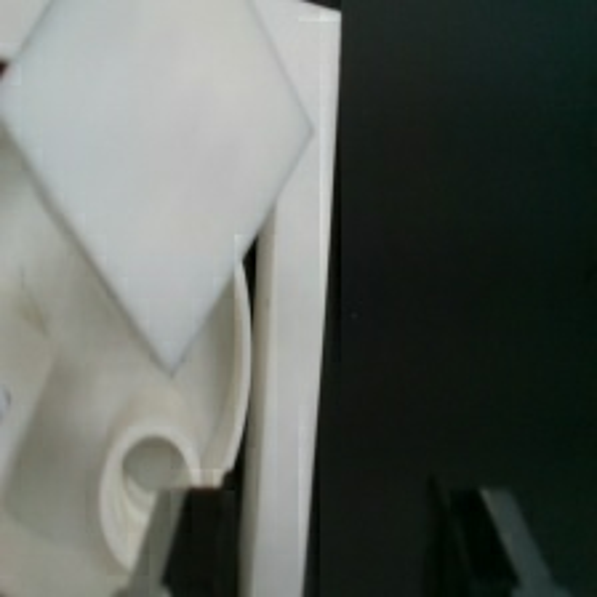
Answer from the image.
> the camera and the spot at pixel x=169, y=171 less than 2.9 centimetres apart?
No
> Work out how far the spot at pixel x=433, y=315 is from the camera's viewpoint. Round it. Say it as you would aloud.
Twenty centimetres
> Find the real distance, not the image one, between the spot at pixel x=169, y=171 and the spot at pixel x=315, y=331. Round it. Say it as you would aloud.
Nine centimetres
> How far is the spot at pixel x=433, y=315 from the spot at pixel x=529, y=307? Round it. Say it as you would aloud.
Six centimetres
